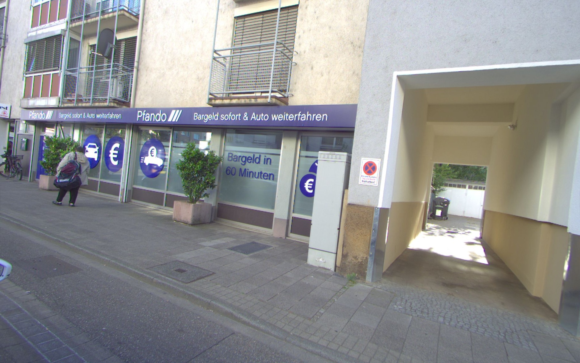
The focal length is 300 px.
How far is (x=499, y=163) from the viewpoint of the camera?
1003 centimetres

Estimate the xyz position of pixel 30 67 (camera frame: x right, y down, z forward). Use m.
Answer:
(-10.53, -4.73, 12.01)

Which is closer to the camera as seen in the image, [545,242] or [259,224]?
[545,242]

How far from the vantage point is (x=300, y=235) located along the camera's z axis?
22.3 feet

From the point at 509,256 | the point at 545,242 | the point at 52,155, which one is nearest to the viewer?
the point at 545,242

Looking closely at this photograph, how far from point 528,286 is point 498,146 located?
6.80 meters

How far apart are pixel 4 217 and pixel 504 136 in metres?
13.4

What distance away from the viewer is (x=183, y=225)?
23.7 feet

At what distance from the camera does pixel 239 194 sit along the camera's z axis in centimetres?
801

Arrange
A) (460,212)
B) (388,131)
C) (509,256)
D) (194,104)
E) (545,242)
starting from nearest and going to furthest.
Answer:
(388,131) < (545,242) < (509,256) < (194,104) < (460,212)

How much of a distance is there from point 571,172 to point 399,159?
7.55 ft

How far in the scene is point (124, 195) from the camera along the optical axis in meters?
9.60

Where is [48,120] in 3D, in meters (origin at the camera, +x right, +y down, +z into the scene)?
(-9.19, -2.51, 11.29)

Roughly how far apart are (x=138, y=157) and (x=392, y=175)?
835 cm

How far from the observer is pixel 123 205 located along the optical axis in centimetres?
925

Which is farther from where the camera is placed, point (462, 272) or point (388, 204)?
point (462, 272)

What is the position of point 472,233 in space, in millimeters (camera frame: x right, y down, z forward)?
(8919, 2094, 14699)

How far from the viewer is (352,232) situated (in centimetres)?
468

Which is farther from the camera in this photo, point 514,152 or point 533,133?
point 514,152

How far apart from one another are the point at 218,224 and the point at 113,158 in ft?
17.1

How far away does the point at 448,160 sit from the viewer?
43.5 ft

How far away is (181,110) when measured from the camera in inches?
314

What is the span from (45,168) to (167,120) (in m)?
5.98
